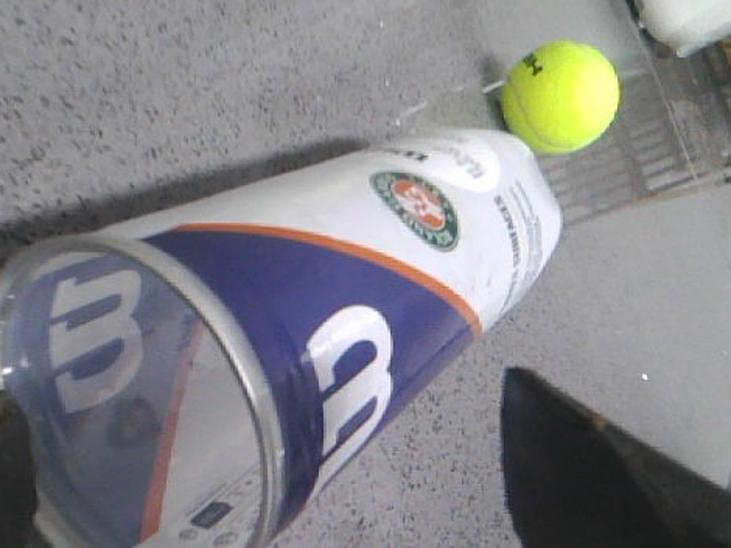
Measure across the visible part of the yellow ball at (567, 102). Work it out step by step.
Actual size ≈ 6.4 cm
Endpoints: (524, 59), (599, 135)
Apparent size = √((599 - 524)² + (135 - 59)²) = 107 px
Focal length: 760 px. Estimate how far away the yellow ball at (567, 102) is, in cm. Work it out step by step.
Depth = focal length × actual size / apparent size = 760 × 6.4 / 107 = 45.5 cm
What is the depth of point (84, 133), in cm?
21.5
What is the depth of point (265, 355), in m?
0.130
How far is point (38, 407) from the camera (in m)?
0.172
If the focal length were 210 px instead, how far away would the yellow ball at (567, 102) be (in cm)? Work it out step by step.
Depth = focal length × actual size / apparent size = 210 × 6.4 / 107 = 12.6 cm
